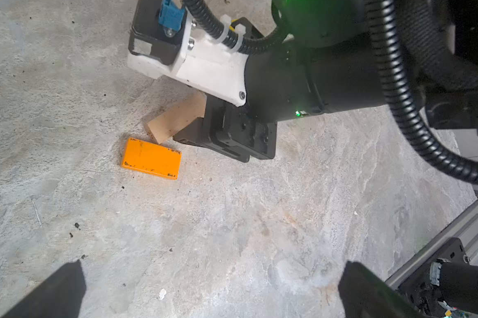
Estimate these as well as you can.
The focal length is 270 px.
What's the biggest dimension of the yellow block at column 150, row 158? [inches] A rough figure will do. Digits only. 2
